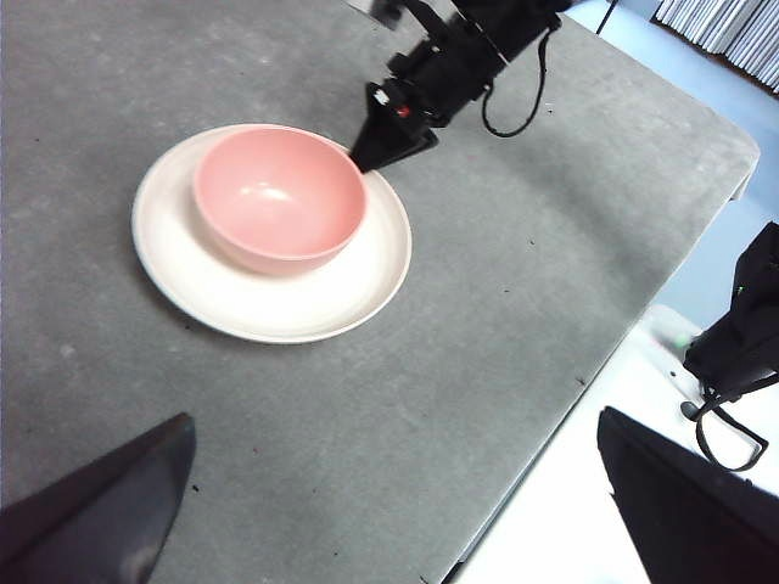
Question: Given the gripper's current pointing direction, how far ahead of the fingertips is the white plate at x=318, y=304, in centimetres?
Answer: 31.2

Question: Give the horizontal offset in the image from the fingertips to the bowl at x=280, y=191. Give it in centimetres. Use signs: + is right.
Answer: -10.6

Question: How much further along its pointing direction must the tool tip go to reach the level of the bowl at x=280, y=191, in centimetres?
Answer: 38.6

Question: which way to nudge the arm for the white plate at x=318, y=304, left or right
Answer: left

